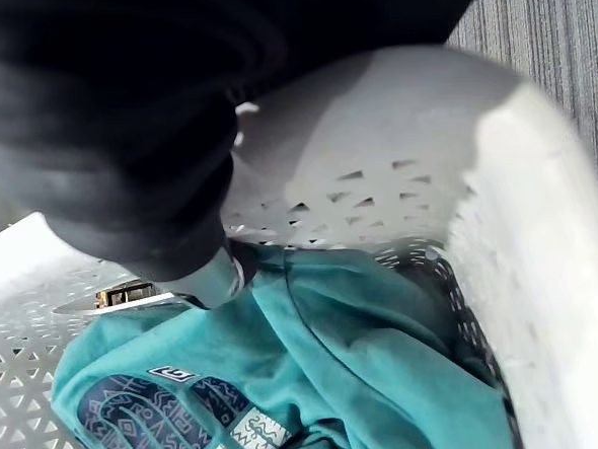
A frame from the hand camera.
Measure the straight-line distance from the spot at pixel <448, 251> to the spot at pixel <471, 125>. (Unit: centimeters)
Around 10.8 cm

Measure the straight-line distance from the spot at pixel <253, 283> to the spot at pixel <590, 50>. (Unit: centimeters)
Around 71.6 cm

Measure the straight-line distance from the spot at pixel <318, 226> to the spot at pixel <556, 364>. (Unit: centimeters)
Around 7.7 cm

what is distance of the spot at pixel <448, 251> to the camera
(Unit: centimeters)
Around 15.9 cm

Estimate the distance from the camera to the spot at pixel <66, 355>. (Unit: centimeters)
Around 17.7 cm

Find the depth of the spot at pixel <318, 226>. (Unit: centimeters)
Around 11.6 cm

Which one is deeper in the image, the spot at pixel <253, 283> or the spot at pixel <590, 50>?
The spot at pixel <590, 50>

